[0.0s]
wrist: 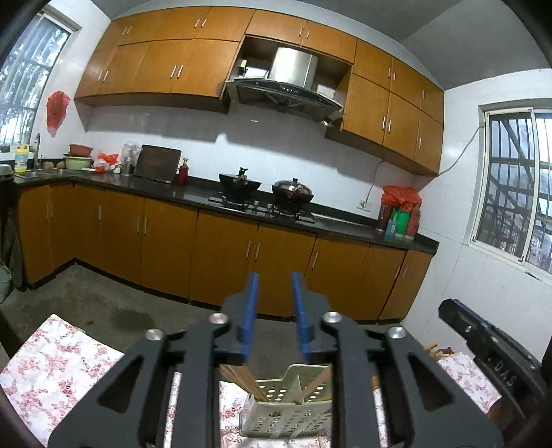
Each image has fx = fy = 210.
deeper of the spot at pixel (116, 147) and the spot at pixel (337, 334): the spot at pixel (116, 147)
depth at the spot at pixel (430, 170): 5.2 feet
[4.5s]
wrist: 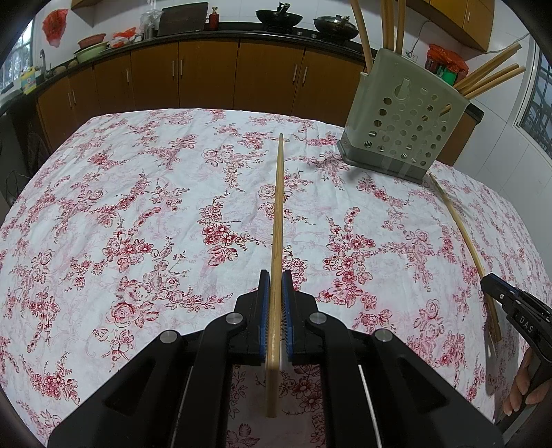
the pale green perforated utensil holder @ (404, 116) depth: 0.6 feet
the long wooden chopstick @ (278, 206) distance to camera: 0.5 feet
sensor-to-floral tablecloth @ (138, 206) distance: 0.5 feet
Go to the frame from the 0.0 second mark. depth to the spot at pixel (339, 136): 5.3 feet
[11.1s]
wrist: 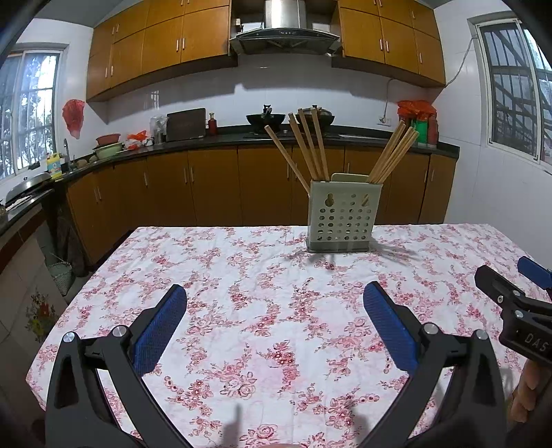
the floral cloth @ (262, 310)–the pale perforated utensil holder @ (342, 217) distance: 0.7 feet
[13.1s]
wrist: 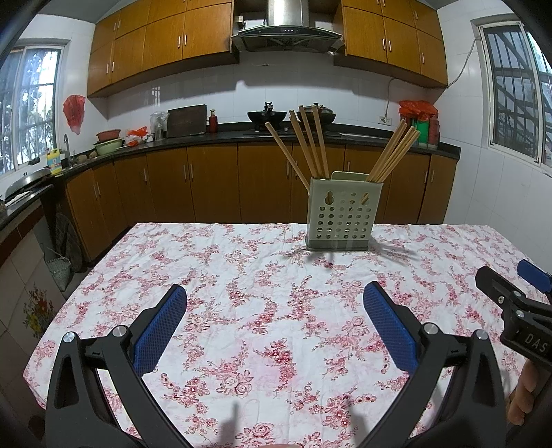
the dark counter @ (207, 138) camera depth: 4.8 feet
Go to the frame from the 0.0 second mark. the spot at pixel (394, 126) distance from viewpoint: 4.8 feet
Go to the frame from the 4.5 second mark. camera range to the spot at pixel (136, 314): 0.3 feet
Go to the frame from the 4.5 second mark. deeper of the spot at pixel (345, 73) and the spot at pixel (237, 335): the spot at pixel (345, 73)
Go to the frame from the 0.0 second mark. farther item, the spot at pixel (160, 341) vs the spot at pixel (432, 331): the spot at pixel (432, 331)
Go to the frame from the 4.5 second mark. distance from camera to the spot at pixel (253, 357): 0.2 feet
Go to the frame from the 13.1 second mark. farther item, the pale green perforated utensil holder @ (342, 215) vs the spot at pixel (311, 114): the spot at pixel (311, 114)
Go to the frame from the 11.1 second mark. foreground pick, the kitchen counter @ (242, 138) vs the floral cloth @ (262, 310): the floral cloth
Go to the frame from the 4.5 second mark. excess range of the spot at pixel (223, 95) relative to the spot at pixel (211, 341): 3.6 feet
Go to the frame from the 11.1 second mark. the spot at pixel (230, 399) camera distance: 0.5 feet
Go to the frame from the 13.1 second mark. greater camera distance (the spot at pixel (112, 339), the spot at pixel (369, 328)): the spot at pixel (369, 328)
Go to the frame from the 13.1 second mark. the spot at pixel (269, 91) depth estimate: 5.6 feet
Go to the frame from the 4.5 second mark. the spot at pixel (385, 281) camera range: 0.5 feet
